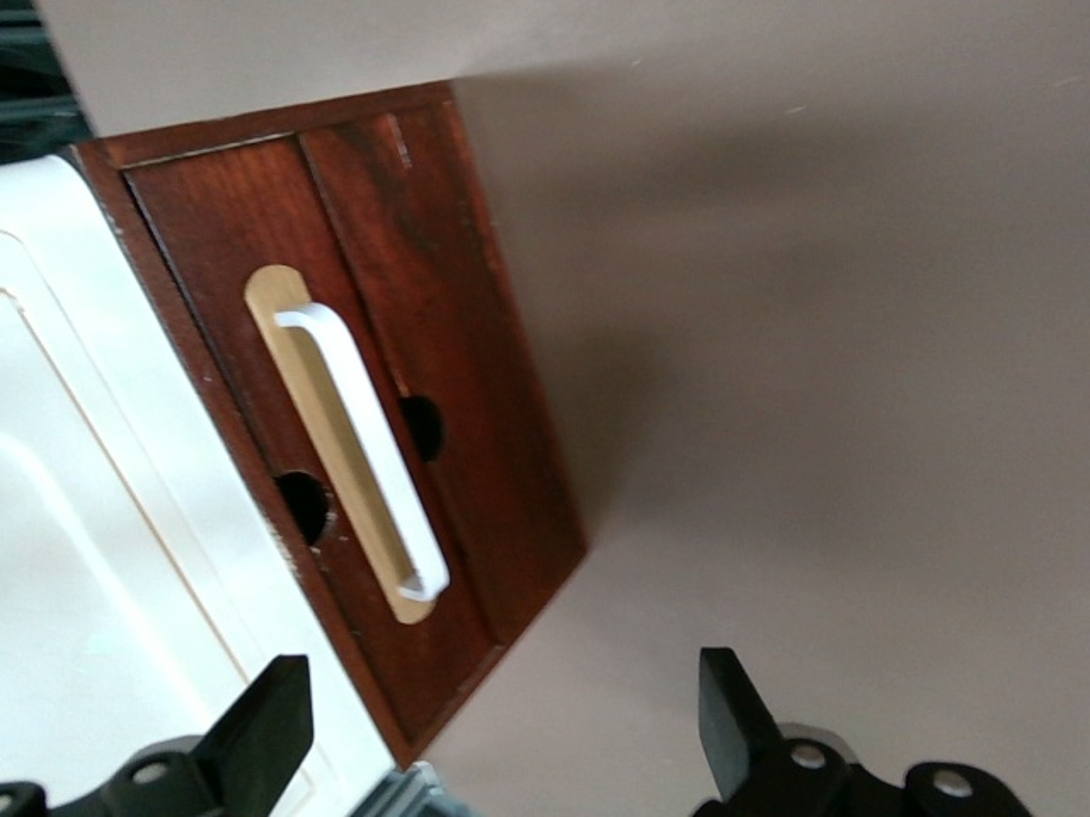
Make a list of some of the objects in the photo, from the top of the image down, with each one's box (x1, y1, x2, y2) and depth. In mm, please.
brown wooden cabinet: [75, 83, 584, 761], 345 mm
white cabinet: [0, 158, 392, 815], 269 mm

